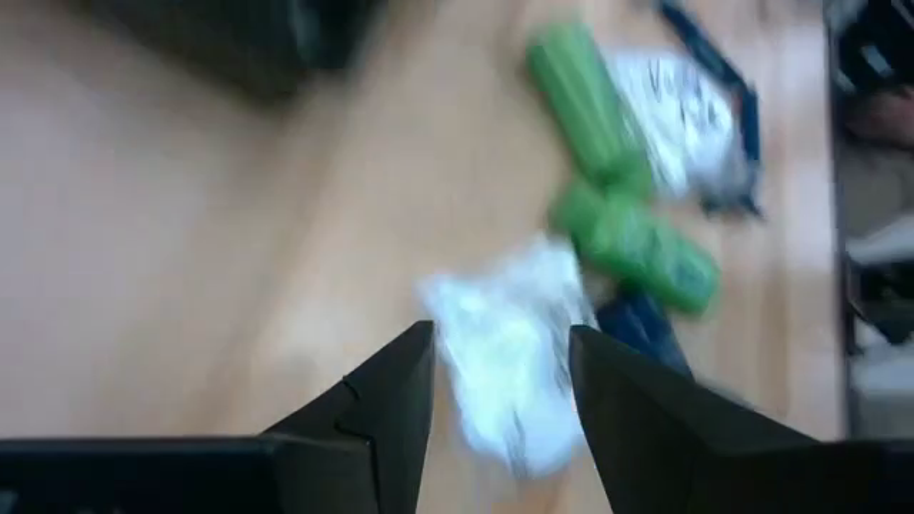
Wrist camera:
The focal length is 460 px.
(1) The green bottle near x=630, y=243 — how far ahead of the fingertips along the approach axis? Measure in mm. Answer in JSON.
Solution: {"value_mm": 102}
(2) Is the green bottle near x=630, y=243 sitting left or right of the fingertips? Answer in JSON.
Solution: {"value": "right"}
